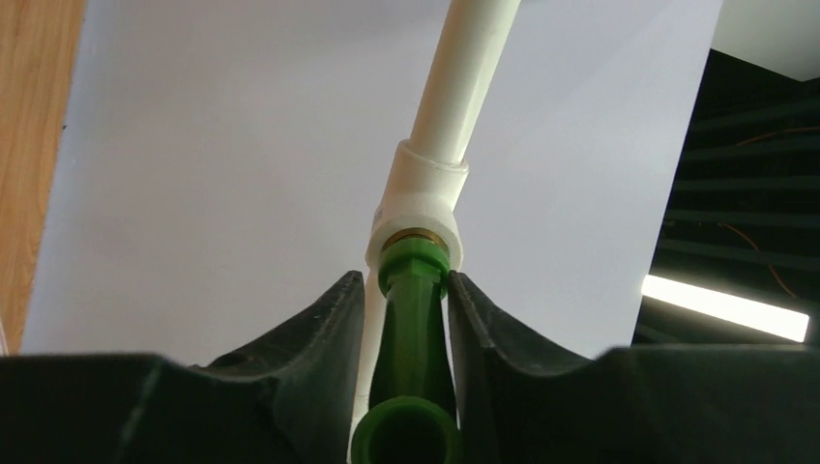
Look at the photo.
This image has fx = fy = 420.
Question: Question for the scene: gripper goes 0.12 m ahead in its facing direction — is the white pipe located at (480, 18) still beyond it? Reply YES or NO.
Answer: NO

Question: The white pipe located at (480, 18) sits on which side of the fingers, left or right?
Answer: right

